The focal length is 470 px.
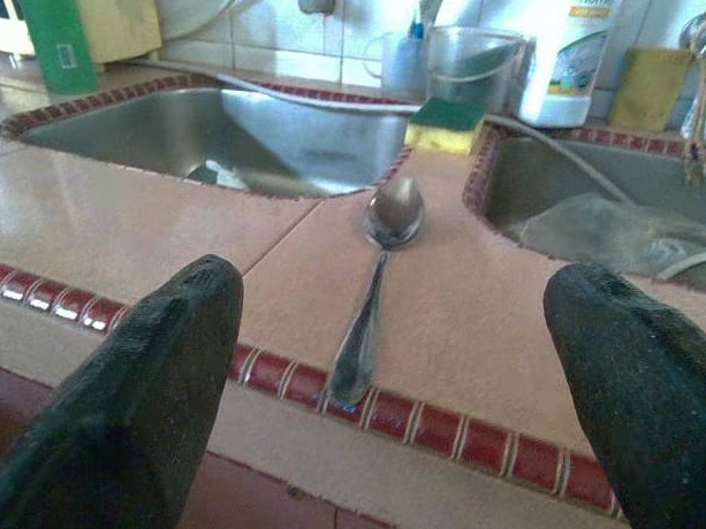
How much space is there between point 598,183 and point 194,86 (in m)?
0.56

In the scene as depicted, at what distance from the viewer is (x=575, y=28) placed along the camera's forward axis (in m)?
0.48

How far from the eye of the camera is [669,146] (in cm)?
52.5

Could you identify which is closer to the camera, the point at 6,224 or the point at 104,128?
the point at 6,224

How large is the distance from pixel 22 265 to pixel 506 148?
1.587 ft

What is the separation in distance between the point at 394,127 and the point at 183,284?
54.8 centimetres

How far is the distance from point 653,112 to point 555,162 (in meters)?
0.13

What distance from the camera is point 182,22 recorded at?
735 millimetres

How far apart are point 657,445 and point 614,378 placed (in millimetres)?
12

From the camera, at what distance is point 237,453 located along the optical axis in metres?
0.24

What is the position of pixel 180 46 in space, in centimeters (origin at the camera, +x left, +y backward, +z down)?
(28.5, -75.8, -36.0)

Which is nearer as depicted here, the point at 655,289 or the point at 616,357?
the point at 616,357

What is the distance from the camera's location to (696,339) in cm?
6.6

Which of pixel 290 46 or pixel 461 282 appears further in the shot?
pixel 290 46

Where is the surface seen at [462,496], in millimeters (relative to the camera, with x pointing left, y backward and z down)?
(-43, -184, 92)

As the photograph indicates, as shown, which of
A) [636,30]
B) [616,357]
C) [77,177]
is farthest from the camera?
[636,30]

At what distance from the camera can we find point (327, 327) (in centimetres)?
23.0

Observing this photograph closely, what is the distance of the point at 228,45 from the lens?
0.73 meters

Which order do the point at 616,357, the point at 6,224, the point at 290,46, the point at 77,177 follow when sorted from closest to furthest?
the point at 616,357, the point at 6,224, the point at 77,177, the point at 290,46

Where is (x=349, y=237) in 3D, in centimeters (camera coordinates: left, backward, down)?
(0.2, -30.3, -1.8)

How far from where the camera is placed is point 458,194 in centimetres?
36.8

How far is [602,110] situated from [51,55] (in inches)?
26.52

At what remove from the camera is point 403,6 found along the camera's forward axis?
2.009ft
